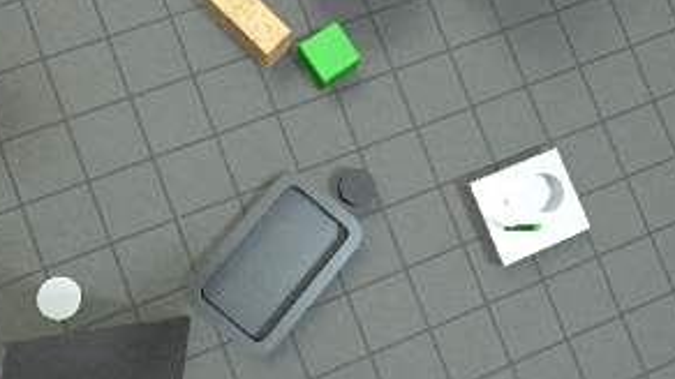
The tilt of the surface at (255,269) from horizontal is 0°.
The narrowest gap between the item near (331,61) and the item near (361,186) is 2.1 in.
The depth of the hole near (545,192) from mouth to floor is 0.6 in.
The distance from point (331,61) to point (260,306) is 6.1 in.
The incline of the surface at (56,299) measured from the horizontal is 0°.
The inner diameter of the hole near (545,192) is 1.0 in.
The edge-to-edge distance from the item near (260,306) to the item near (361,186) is 0.2 in.
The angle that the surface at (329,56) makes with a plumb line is 90°.
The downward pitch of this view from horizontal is 83°.
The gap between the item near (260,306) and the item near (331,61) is 2.2 in.
